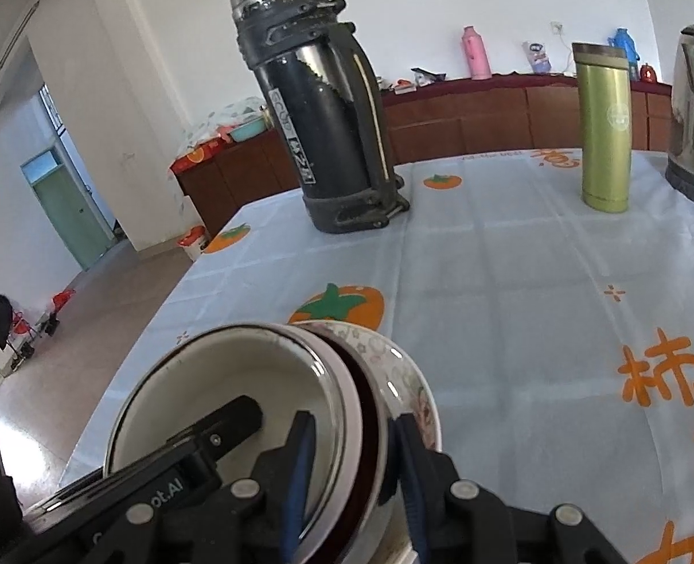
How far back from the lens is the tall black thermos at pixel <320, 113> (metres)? The depth is 0.342 m.
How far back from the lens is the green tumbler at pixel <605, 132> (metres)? The depth is 0.262 m.
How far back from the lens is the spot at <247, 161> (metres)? The depth is 2.237 m.
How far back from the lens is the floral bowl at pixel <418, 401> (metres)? The depth is 0.144 m.
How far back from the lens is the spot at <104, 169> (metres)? The depth is 2.958 m.
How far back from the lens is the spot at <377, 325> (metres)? The depth is 0.273 m.
